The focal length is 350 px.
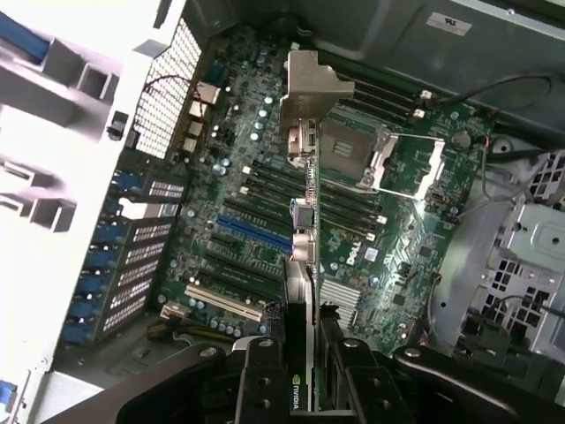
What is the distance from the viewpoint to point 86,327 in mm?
270

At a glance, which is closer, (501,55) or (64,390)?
(64,390)

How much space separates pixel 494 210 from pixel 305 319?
33.6 centimetres

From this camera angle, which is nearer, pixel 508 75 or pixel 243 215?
pixel 508 75

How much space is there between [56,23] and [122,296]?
33.2cm

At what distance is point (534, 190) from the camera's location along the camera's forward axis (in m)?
0.37

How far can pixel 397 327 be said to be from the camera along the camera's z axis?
37.3 centimetres

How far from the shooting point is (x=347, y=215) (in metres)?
0.37

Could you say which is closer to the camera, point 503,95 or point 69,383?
point 69,383

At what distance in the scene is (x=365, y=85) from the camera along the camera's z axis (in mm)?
366

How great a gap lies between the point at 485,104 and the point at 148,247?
1.216 feet

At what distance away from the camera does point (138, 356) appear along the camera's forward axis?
0.952 ft

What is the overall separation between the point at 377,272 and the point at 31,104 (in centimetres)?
38.9

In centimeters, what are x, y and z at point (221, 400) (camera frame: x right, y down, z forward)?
(-1.7, 5.1, 9.6)

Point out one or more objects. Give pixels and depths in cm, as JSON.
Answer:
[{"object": "gpu", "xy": [302, 222], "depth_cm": 15.4}]

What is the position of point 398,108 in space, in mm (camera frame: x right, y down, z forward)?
(123, -114, 363)

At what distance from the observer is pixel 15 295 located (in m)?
0.40

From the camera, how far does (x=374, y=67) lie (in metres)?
0.36
